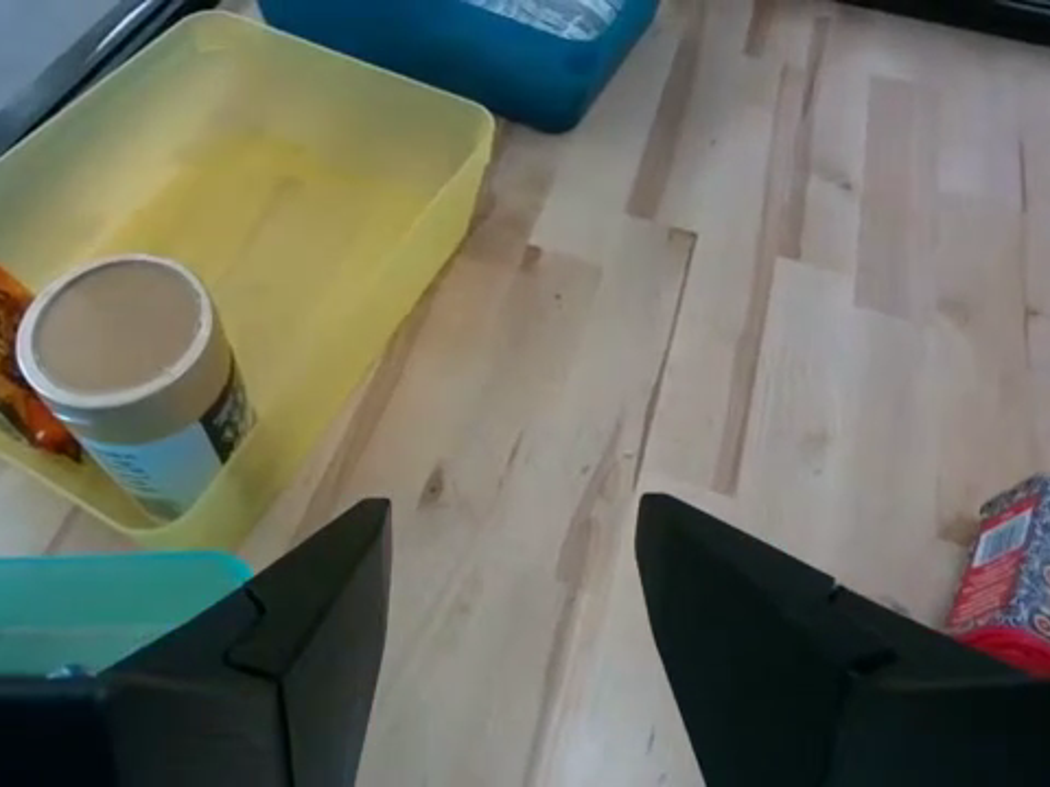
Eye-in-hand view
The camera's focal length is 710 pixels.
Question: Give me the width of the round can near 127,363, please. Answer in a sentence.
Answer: The round can near 127,363 has a width of 5.5 centimeters.

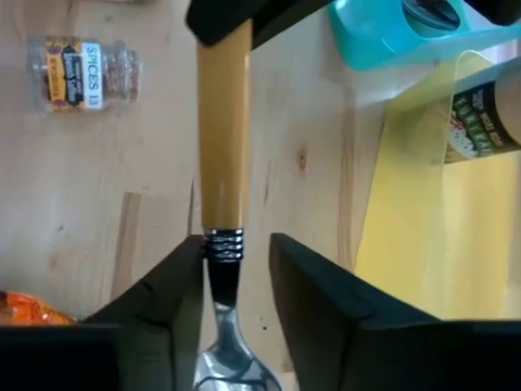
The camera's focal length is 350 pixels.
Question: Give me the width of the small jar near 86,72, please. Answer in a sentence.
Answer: The small jar near 86,72 has a width of 3.7 centimeters.

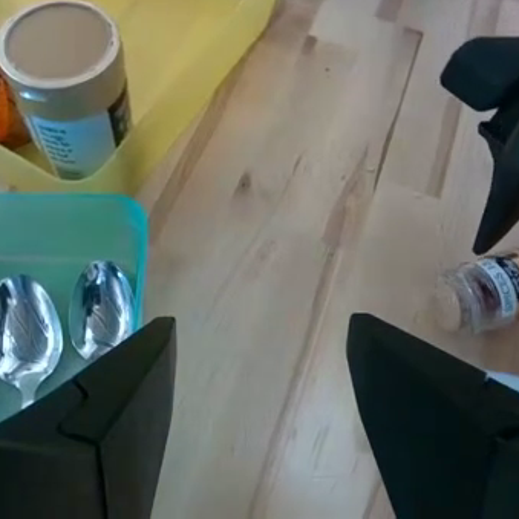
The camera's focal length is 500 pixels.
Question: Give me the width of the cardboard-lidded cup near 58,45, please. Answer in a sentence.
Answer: The cardboard-lidded cup near 58,45 has a width of 5.4 centimeters.

